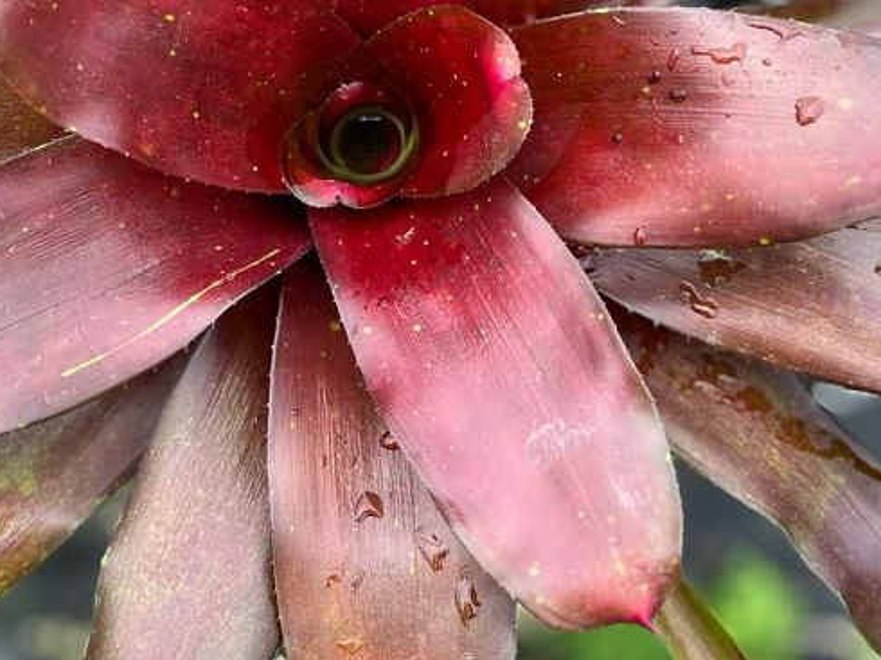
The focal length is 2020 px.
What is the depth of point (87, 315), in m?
0.418
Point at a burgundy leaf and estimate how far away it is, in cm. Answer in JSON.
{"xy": [378, 614], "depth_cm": 42.1}
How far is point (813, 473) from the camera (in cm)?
46.1
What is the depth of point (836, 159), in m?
0.406
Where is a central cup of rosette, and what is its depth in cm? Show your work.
Position in the image: (414, 114)
Edges: (288, 184), (516, 56)
Span in the image = sqrt((516 - 288)^2 + (184 - 56)^2) = 261 px
Actual span: about 5.6 cm
Distance from the camera = focal length * actual span / span in the image = 2020 * 5.6 / 261 = 43.3 cm
